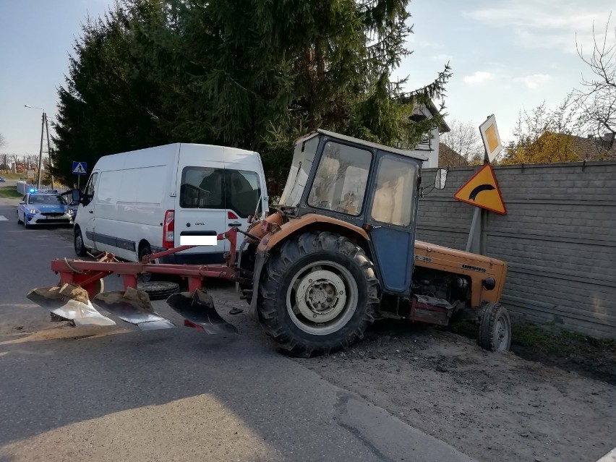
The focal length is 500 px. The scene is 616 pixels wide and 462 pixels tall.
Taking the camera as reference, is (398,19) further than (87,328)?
Yes

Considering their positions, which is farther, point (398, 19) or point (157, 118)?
point (157, 118)

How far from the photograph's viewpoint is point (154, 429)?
3.58m

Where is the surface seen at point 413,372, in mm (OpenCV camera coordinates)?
(1065, 1425, 4980)

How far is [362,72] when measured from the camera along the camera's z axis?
11.9 meters

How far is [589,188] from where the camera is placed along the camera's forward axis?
258 inches

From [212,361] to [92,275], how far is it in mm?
1827

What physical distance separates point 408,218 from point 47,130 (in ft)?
152

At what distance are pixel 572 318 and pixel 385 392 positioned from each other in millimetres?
3655

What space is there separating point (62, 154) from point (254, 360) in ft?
85.5

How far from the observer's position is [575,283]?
21.8ft

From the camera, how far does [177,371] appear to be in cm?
470

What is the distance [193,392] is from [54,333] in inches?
97.7

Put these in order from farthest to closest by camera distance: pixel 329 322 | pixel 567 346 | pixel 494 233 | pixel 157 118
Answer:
pixel 157 118, pixel 494 233, pixel 567 346, pixel 329 322

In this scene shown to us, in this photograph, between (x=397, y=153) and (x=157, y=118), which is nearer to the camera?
(x=397, y=153)

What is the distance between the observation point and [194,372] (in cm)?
467

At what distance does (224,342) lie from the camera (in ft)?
18.6

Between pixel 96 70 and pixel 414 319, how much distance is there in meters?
21.3

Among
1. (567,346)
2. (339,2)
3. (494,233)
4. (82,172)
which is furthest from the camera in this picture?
(82,172)

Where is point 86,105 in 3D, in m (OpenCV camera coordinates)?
(-11.09, -6.30, 24.80)

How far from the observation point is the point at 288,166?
1176cm

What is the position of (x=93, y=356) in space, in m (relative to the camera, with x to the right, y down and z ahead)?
(-2.18, 1.28, 5.04)

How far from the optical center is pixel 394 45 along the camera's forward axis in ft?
38.8
